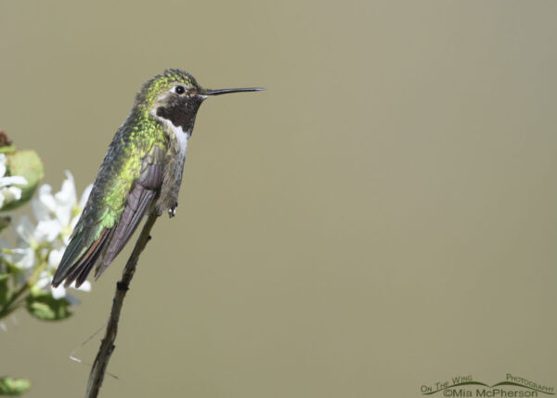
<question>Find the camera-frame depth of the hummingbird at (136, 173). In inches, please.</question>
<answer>11.8</answer>
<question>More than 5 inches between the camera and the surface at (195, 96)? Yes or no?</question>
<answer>yes</answer>
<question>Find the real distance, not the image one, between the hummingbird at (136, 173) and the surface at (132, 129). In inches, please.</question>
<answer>0.8</answer>
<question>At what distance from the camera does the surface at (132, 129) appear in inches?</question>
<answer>12.3</answer>
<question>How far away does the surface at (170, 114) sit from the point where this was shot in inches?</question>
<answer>12.7</answer>
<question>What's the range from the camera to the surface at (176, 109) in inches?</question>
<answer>12.8</answer>
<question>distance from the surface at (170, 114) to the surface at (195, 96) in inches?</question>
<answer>0.5</answer>
